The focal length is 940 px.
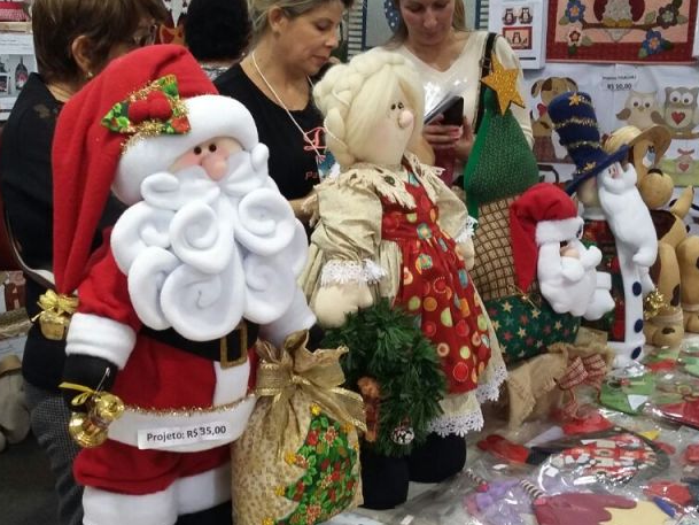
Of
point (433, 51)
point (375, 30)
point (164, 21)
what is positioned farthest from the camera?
point (375, 30)

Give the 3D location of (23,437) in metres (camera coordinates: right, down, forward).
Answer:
(-1.11, 0.60, 3.18)

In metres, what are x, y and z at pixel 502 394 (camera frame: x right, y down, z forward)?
(0.28, 0.24, 1.70)

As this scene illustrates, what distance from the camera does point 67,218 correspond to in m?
1.10

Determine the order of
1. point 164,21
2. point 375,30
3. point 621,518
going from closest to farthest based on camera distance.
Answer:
1. point 621,518
2. point 164,21
3. point 375,30

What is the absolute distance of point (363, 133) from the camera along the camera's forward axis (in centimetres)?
142

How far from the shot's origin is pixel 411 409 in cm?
138

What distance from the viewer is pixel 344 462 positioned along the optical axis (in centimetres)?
121

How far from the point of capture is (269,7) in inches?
69.5

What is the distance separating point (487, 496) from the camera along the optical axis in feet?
4.71

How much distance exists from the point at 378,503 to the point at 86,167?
0.69 m

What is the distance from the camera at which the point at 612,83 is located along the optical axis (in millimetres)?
3582

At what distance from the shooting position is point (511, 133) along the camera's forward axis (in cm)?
178

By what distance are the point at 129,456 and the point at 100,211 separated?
288mm

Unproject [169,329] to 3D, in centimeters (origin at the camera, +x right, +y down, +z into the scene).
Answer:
(-21, 8, 107)

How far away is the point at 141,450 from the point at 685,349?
142 cm

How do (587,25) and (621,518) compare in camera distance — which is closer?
(621,518)

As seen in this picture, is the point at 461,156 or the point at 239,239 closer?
the point at 239,239

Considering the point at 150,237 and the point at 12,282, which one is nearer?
the point at 150,237

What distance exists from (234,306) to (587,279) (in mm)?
864

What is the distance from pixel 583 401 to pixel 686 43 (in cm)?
200

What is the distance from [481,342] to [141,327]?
62 centimetres

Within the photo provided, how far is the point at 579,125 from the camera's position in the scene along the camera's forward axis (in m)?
1.85
